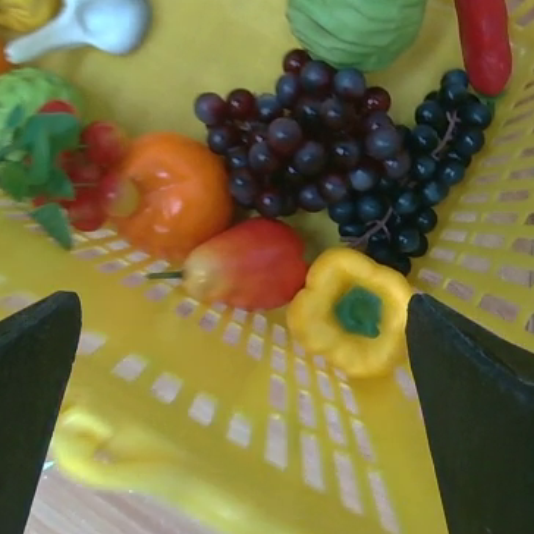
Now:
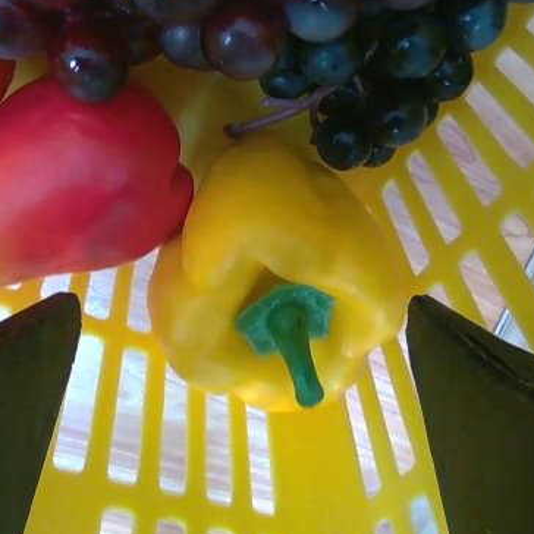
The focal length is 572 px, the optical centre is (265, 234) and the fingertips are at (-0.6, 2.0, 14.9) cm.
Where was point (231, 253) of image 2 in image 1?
[330, 266]
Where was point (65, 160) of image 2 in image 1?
[260, 238]
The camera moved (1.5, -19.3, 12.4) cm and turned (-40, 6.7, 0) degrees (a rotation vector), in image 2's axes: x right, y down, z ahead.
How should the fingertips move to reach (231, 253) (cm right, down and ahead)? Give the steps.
Match in image 1: (330, 266)
Lens distortion: small
Without the rotation = (330, 266) rotated by (40, -6.7, 0) degrees = (267, -193)
Parallax in y = -193 - 253 = -446 px
Pixels from centre = -193 - 234 = -427 px
Depth = (focal length · move down - pixels from centre · move ahead) / parallax = (572 · (-19.3) - (-427) · 12.4) / (-446) = (-11039.6 - (-5294.8)) / (-446) = -5744.8 / (-446) = 12.9 cm
Right of the camera = (x - centre x) · depth / focal length = (231 - 265) · 12.9 / 572 = -0.8 cm
Down from the camera = (y - centre y) · depth / focal length = (253 - 234) · 12.9 / 572 = 0.4 cm
From the fingertips = (right, down, depth) - fingertips = (-0.8, 0.4, 12.9) - (-0.6, 2.0, 14.9) = (-0.2, -1.6, -2.0) cm
Is that point where the fingertips would close? no
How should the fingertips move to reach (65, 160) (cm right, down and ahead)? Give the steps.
Match in image 1: (260, 238)
Lens distortion: small
Without the rotation = (260, 238) rotated by (40, -6.7, 0) degrees = (178, -242)
Parallax in y = -242 - 160 = -402 px
Pixels from centre = -242 - 234 = -476 px
Depth = (focal length · move down - pixels from centre · move ahead) / parallax = (572 · (-19.3) - (-476) · 12.4) / (-402) = (-11039.6 - (-5902.4)) / (-402) = -5137.2 / (-402) = 12.8 cm
Right of the camera = (x - centre x) · depth / focal length = (65 - 265) · 12.8 / 572 = -4.5 cm
Down from the camera = (y - centre y) · depth / focal length = (160 - 234) · 12.8 / 572 = -1.7 cm
From the fingertips = (right, down, depth) - fingertips = (-4.5, -1.7, 12.8) - (-0.6, 2.0, 14.9) = (-3.9, -3.7, -2.1) cm
Is that point where the fingertips would close? no
